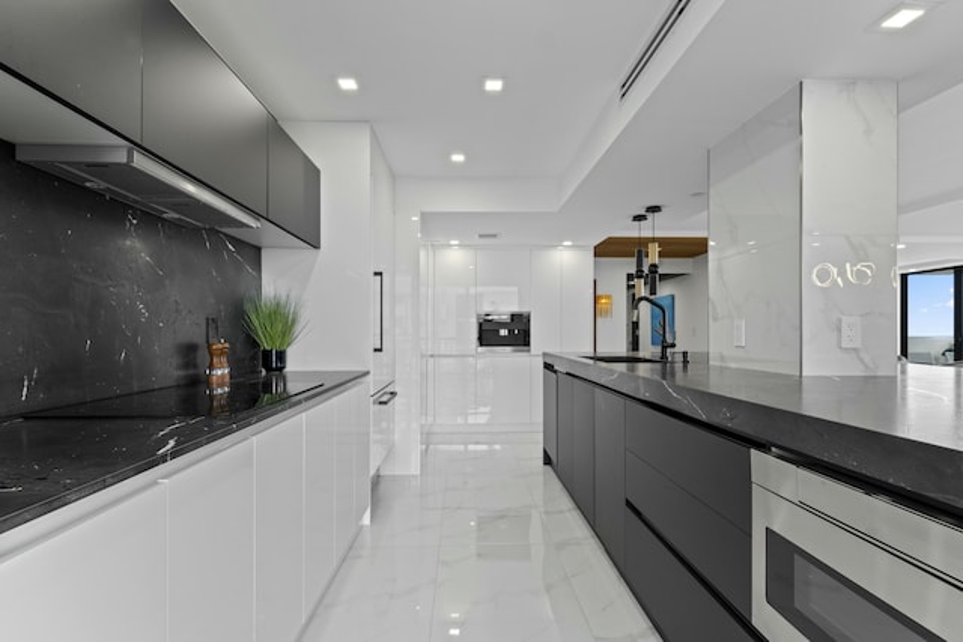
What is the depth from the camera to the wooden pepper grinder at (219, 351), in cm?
227.6
